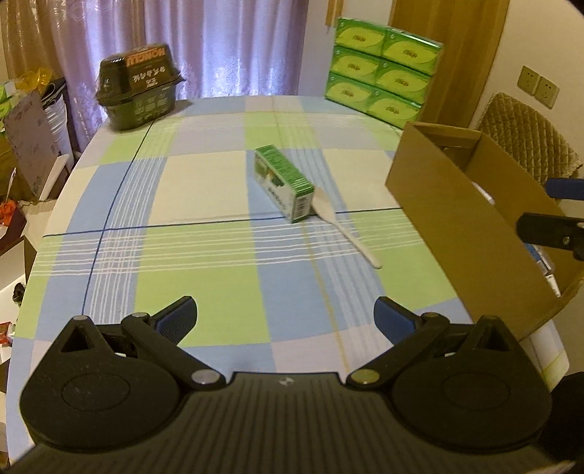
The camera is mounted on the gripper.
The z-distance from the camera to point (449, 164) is 29.1 cm.
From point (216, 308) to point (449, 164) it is 32.4 cm.
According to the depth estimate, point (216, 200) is 38.5 cm from the camera.
